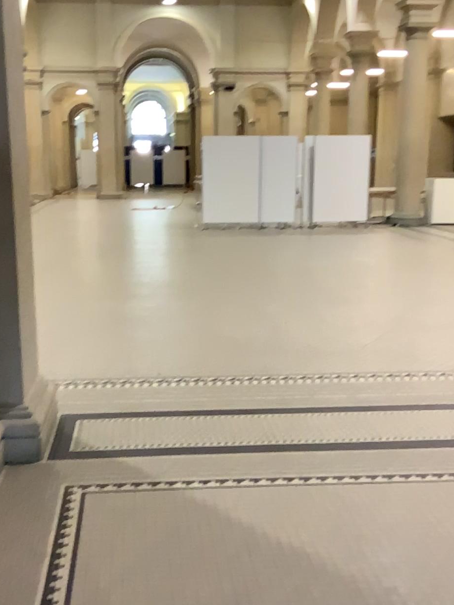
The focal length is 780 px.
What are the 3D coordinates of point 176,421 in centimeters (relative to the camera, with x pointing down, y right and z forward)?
(68, -29, 446)

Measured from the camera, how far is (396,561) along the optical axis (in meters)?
2.97

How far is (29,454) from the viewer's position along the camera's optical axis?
3879mm

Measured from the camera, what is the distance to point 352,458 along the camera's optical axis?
13.1 ft

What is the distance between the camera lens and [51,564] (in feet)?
9.48

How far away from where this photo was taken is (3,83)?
364 centimetres

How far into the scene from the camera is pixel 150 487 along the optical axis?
361 cm

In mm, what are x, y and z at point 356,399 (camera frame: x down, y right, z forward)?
(603, 802, 4857)

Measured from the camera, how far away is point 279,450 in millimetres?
4082

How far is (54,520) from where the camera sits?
3250 mm

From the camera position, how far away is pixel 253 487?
143 inches
